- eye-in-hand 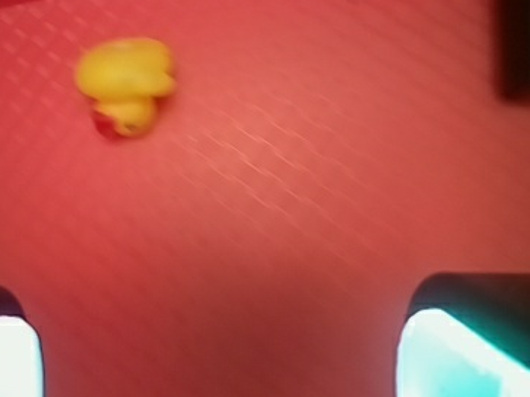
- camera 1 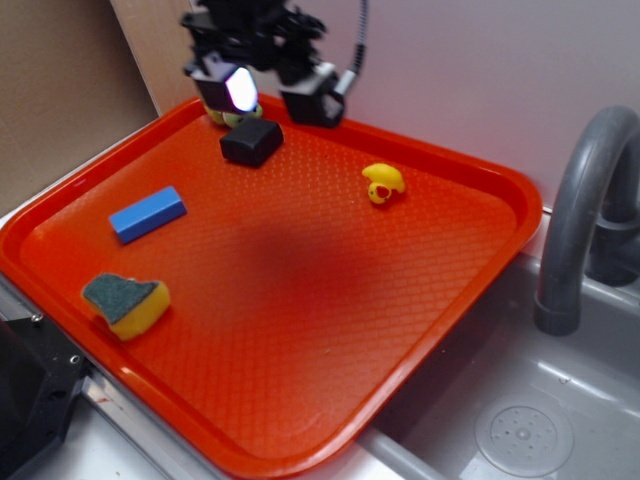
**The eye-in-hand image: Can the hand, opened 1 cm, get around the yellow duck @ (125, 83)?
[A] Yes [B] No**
[B]

